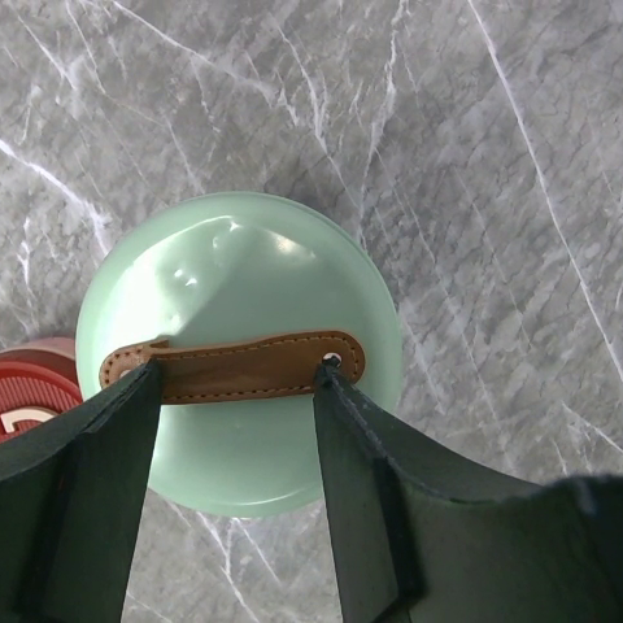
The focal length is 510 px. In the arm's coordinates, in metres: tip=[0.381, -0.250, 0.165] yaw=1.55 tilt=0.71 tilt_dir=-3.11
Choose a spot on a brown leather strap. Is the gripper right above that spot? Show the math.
Brown leather strap: pixel (274, 366)
Going straight down, the gripper lands at: (236, 375)
Error right in the picture ≈ 0.011 m
Error up in the picture ≈ 0.003 m
Picture right, in the arm's axes = (cos(yaw), sin(yaw)) = (cos(1.55), sin(1.55)) = (0.021, 1.000)
Picture up, in the arm's axes = (-sin(yaw), cos(yaw)) = (-1.000, 0.021)
Move = error right * picture right + error up * picture up = 0.011 * (0.021, 1.000) + 0.003 * (-1.000, 0.021) = (-0.003, 0.011) m
New position = tip + move = (0.381, -0.250) + (-0.003, 0.011) = (0.378, -0.239) m
Distance to move = sqrt((-0.003)^2 + 0.011^2) = 0.011 m
Lined up (within 0.02 m)? 0.011 < 0.02, so yes
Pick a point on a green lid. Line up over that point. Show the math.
Green lid: pixel (227, 266)
Going straight down, the gripper lands at: (236, 375)
Error right in the picture ≈ -0.004 m
Error up in the picture ≈ 0.032 m
Picture right, in the arm's axes = (cos(yaw), sin(yaw)) = (cos(1.55), sin(1.55)) = (0.021, 1.000)
Picture up, in the arm's axes = (-sin(yaw), cos(yaw)) = (-1.000, 0.021)
Move = error right * picture right + error up * picture up = -0.004 * (0.021, 1.000) + 0.032 * (-1.000, 0.021) = (-0.032, -0.003) m
New position = tip + move = (0.381, -0.250) + (-0.032, -0.003) = (0.349, -0.253) m
Distance to move = sqrt((-0.032)^2 + (-0.003)^2) = 0.032 m
Lined up before moving (within 0.02 m)? 0.032 >= 0.02, so no
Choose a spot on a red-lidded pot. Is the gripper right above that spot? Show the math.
Red-lidded pot: pixel (22, 386)
Going straight down, the gripper lands at: (236, 375)
Error right in the picture ≈ -0.128 m
Error up in the picture ≈ -0.045 m
Picture right, in the arm's axes = (cos(yaw), sin(yaw)) = (cos(1.55), sin(1.55)) = (0.021, 1.000)
Picture up, in the arm's axes = (-sin(yaw), cos(yaw)) = (-1.000, 0.021)
Move = error right * picture right + error up * picture up = -0.128 * (0.021, 1.000) + (-0.045) * (-1.000, 0.021) = (0.042, -0.129) m
New position = tip + move = (0.381, -0.250) + (0.042, -0.129) = (0.423, -0.379) m
Distance to move = sqrt(0.042^2 + (-0.129)^2) = 0.136 m
Lined up (within 0.02 m)? 0.136 >= 0.02, so no
